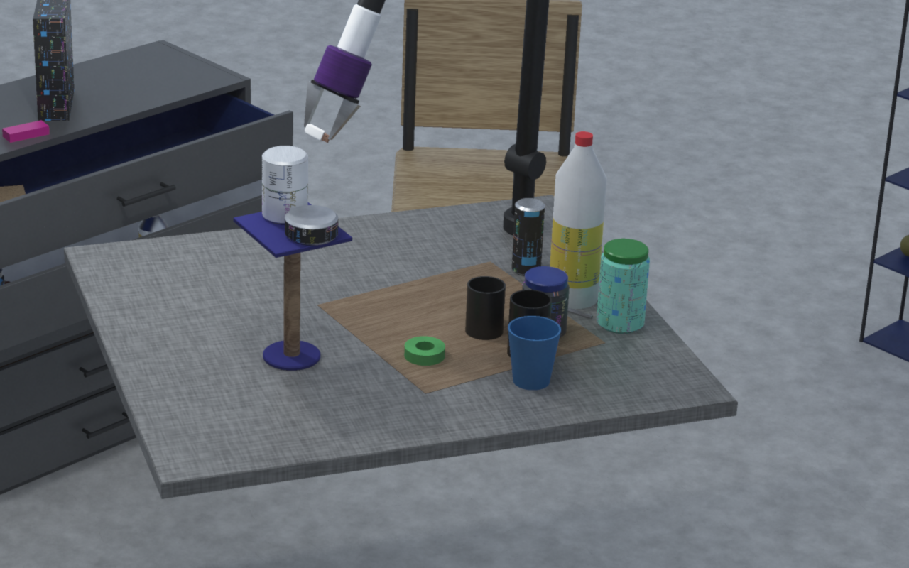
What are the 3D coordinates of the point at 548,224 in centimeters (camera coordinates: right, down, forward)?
(17.7, -11.3, 415.0)

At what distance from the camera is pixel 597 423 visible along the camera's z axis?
137.75 inches

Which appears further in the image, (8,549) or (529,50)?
(8,549)

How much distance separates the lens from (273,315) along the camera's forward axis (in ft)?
12.390

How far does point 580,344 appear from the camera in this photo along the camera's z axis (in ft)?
12.212

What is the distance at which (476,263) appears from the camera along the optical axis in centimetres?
398.7

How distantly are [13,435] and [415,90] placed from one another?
1302 millimetres

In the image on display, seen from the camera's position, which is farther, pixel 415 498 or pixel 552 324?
pixel 415 498

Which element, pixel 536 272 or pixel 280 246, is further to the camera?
pixel 536 272

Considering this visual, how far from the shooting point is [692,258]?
5931mm

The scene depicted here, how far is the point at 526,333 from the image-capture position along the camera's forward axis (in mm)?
3604

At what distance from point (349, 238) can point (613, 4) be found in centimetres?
438.6

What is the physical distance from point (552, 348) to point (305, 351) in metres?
0.419

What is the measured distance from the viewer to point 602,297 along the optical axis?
147.67 inches

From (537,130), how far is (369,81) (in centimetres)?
303.0

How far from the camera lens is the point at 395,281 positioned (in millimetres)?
3910

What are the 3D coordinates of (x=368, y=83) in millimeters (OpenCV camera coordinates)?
(-272, -637, 6983)
